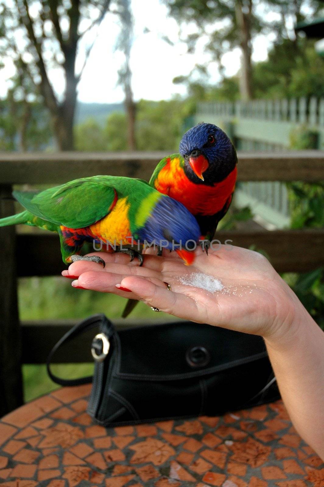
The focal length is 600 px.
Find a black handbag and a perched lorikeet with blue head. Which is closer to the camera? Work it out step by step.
Black handbag: at (172, 371), depth ~ 65.1 cm
Perched lorikeet with blue head: at (199, 178), depth ~ 56.7 cm
Depths: 56.7 < 65.1
Closer: perched lorikeet with blue head
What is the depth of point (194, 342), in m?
0.66
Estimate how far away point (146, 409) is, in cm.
64.5
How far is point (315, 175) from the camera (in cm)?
80.6
